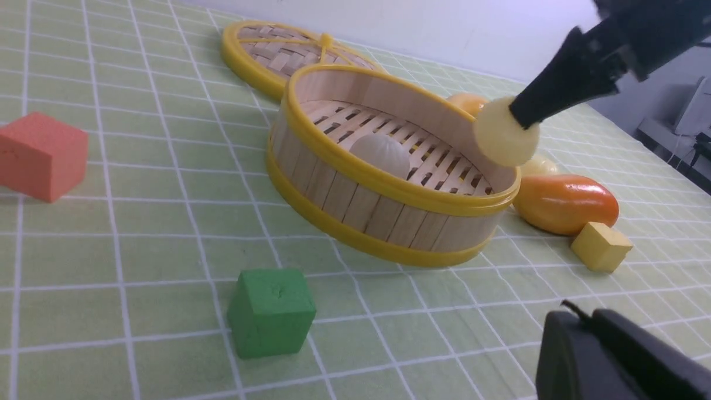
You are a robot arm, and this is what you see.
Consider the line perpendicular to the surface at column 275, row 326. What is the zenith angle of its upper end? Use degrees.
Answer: roughly 88°
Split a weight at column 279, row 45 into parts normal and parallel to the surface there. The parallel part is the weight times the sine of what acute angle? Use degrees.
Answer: roughly 10°
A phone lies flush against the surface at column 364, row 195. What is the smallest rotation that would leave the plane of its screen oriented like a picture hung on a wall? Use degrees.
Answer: roughly 4°
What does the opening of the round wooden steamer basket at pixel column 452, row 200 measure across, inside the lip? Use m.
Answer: roughly 0.210 meters
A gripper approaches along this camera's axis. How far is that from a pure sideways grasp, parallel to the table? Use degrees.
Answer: roughly 31°
